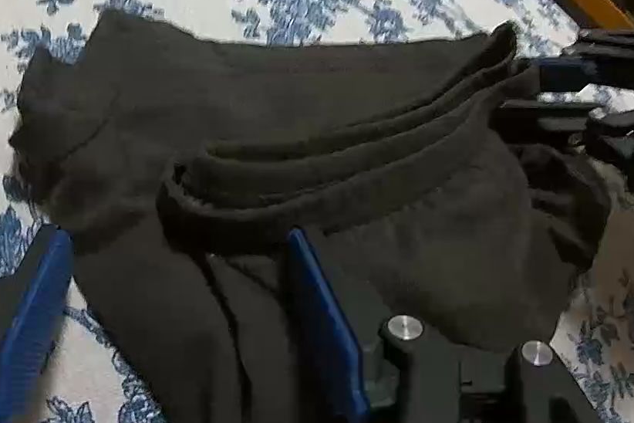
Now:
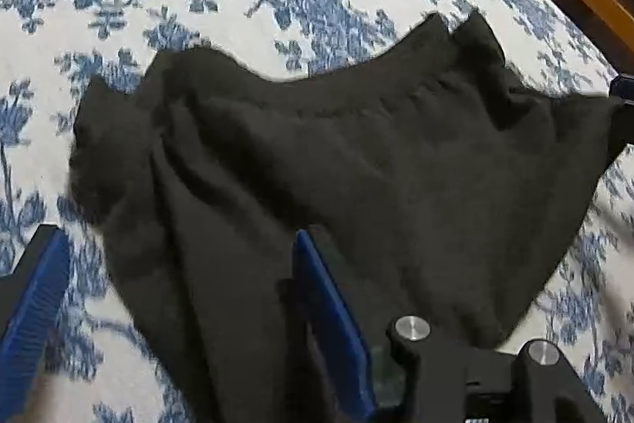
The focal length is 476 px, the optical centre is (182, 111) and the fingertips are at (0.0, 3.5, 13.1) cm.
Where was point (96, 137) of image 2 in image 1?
[40, 111]
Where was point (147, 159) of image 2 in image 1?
[95, 133]
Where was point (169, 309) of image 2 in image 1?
[124, 293]
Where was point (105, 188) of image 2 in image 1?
[51, 164]
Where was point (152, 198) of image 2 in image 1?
[102, 175]
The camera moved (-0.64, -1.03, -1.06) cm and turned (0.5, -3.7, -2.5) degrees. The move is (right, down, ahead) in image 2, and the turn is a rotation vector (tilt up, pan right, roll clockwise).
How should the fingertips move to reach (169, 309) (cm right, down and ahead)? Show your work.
Same point in image 1: (124, 293)
Lens distortion: too large to triangulate
Depth ≈ 13.6 cm
Right of the camera ≈ -0.4 cm
Down from the camera ≈ 6.0 cm
From the fingertips = (right, down, depth) − fingertips = (-0.4, 6.0, 13.6) − (0.0, 3.5, 13.1) = (-0.4, 2.5, 0.5) cm
Between the fingers? no
